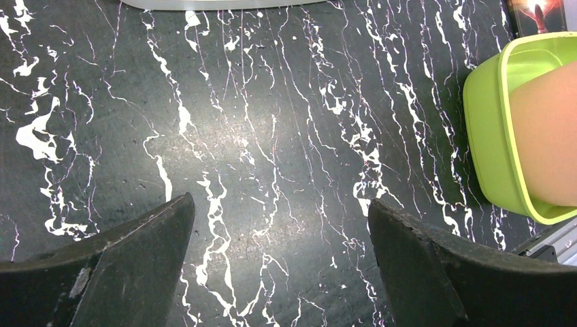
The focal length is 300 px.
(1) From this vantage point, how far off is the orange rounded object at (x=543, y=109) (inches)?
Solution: 15.5 inches
